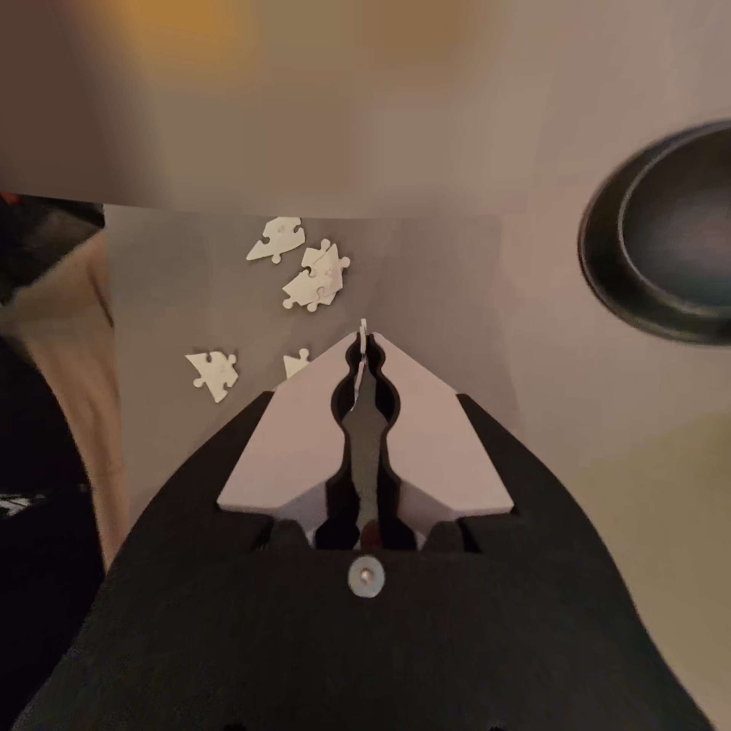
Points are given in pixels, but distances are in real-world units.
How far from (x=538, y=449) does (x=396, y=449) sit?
0.308 feet

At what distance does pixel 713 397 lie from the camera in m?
0.119

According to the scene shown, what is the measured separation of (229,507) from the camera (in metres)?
0.064

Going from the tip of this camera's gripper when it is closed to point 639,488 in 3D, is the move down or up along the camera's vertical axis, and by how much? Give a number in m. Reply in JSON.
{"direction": "down", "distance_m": 0.065}

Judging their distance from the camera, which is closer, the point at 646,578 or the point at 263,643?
the point at 263,643

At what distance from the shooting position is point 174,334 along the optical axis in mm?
218

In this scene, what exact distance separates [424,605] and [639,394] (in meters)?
0.134

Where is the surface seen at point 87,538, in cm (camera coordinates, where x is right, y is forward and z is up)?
(-21.5, 23.7, -13.4)

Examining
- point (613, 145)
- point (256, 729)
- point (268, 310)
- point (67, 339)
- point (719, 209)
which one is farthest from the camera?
point (67, 339)

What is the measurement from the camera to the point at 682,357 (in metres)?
0.123

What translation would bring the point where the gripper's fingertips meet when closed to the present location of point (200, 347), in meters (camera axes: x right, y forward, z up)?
(-0.113, 0.057, -0.003)

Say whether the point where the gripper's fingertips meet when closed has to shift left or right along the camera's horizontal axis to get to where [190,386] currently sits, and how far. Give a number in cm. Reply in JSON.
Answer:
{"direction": "left", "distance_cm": 12.0}

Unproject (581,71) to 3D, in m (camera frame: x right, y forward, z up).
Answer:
(0.101, 0.144, 0.138)

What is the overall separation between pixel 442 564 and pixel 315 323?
148 mm

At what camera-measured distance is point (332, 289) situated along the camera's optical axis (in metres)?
0.176

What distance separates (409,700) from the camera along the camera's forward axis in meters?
0.038

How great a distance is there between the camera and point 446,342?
0.155 meters

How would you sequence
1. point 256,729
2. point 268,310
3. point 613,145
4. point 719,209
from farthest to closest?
1. point 268,310
2. point 613,145
3. point 719,209
4. point 256,729

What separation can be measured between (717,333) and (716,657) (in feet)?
0.391

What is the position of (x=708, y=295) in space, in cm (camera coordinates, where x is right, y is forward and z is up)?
(12.6, 11.2, 2.6)

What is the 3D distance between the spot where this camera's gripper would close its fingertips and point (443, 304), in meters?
0.043

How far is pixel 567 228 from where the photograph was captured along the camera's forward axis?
141 millimetres

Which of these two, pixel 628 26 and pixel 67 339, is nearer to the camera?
pixel 628 26

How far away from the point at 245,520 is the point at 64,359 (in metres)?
0.329

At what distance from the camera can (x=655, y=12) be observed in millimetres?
135

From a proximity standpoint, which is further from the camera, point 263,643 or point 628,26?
point 628,26

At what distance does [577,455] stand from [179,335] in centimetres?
24.5
